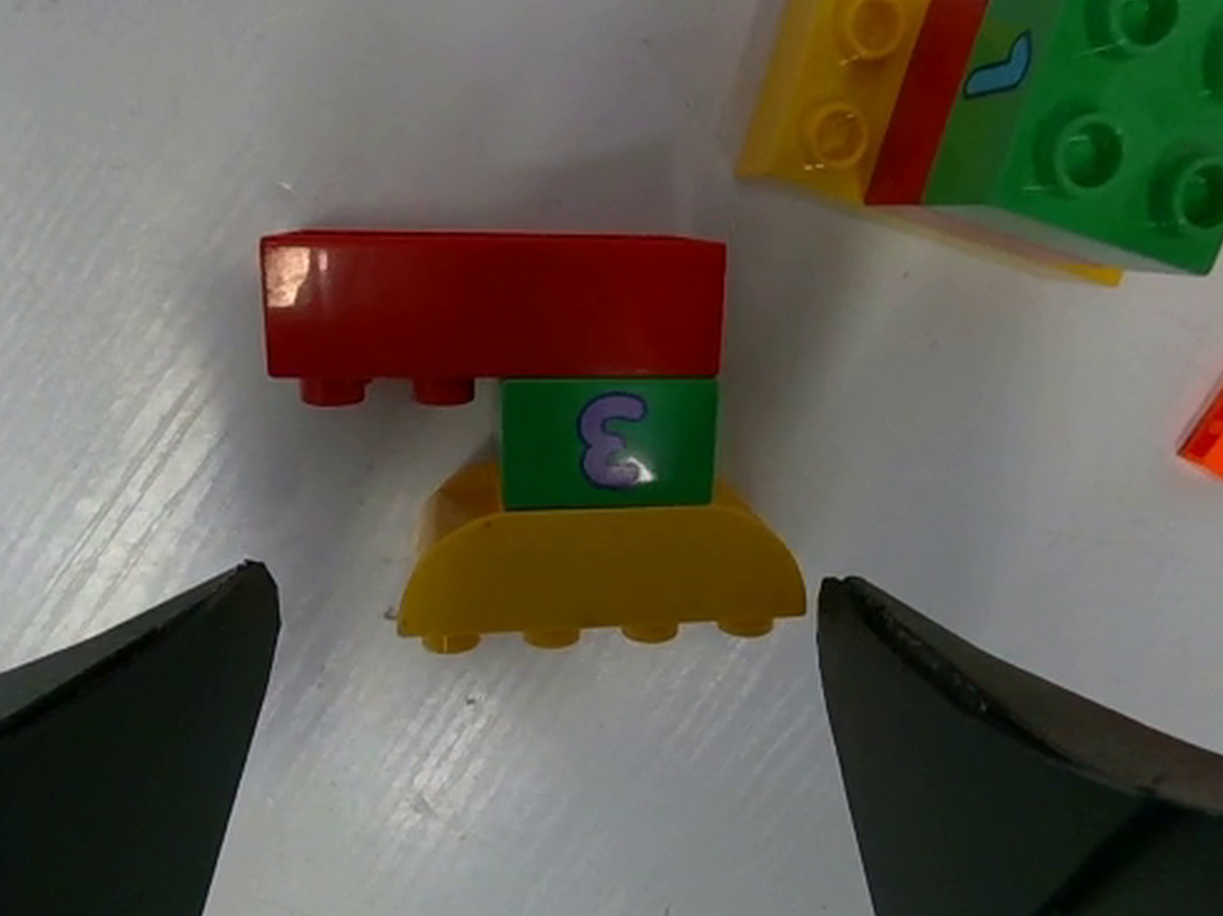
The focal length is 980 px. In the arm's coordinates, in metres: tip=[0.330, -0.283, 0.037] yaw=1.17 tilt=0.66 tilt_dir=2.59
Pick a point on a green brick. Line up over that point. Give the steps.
Green brick: at (582, 443)
Where the gripper would land: (544, 591)
Offset right in the image ~ 0.005 m
Offset up in the image ~ 0.024 m
Image right, in the arm's axes = (cos(yaw), sin(yaw)) = (cos(1.17), sin(1.17)) = (0.390, 0.921)
Image up, in the arm's axes = (-sin(yaw), cos(yaw)) = (-0.921, 0.390)
Move = offset right * image right + offset up * image up = 0.005 * (0.390, 0.921) + 0.024 * (-0.921, 0.390) = (-0.020, 0.014) m
New position = tip + move = (0.330, -0.283) + (-0.020, 0.014) = (0.310, -0.269) m
Distance to move = sqrt((-0.020)**2 + 0.014**2) = 0.024 m
Lined up before moving (within 0.02 m)? 0.024 >= 0.02, so no
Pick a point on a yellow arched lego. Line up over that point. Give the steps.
Yellow arched lego: at (645, 570)
Where the gripper would land: (544, 591)
Offset right in the image ~ 0.015 m
Offset up in the image ~ 0.004 m
Image right, in the arm's axes = (cos(yaw), sin(yaw)) = (cos(1.17), sin(1.17)) = (0.390, 0.921)
Image up, in the arm's axes = (-sin(yaw), cos(yaw)) = (-0.921, 0.390)
Move = offset right * image right + offset up * image up = 0.015 * (0.390, 0.921) + 0.004 * (-0.921, 0.390) = (0.002, 0.015) m
New position = tip + move = (0.330, -0.283) + (0.002, 0.015) = (0.332, -0.268) m
Distance to move = sqrt(0.002**2 + 0.015**2) = 0.015 m
Lined up before moving (within 0.02 m)? 0.015 < 0.02, so yes
